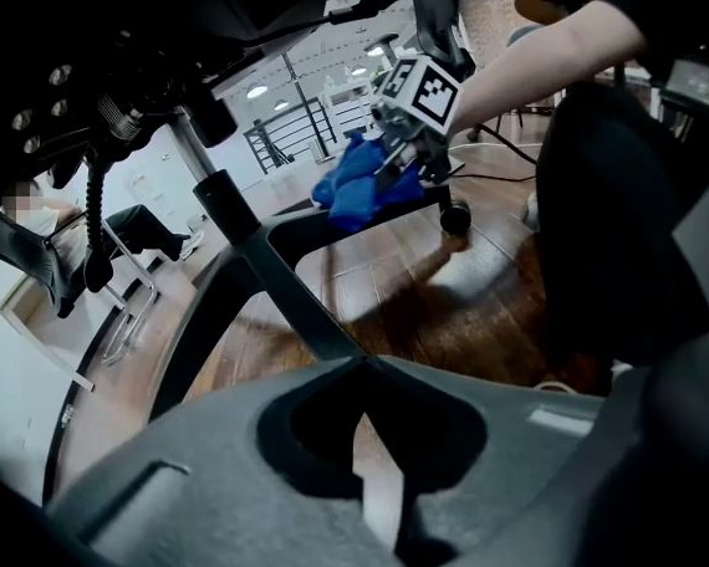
Input: What is the distance between the camera and the chair leg seen at (285, 231)?
Output: ~23.1 cm
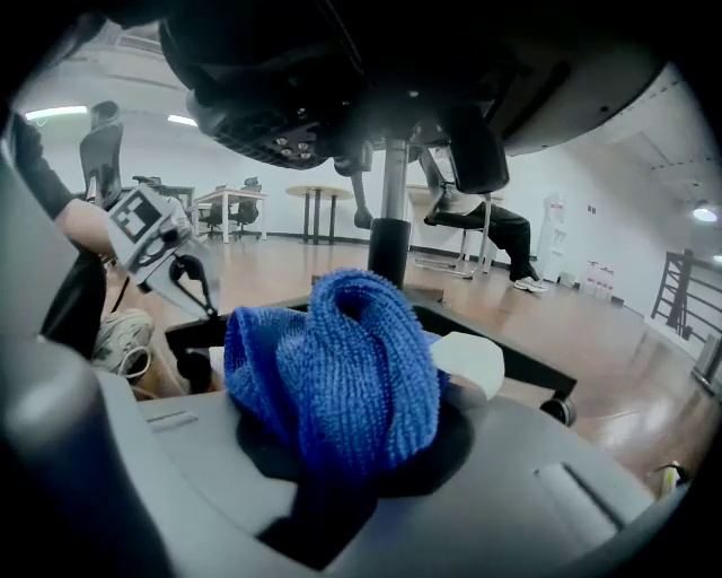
Input: What is the distance between the camera and the central column seen at (392, 243)?
Output: ~19.0 cm
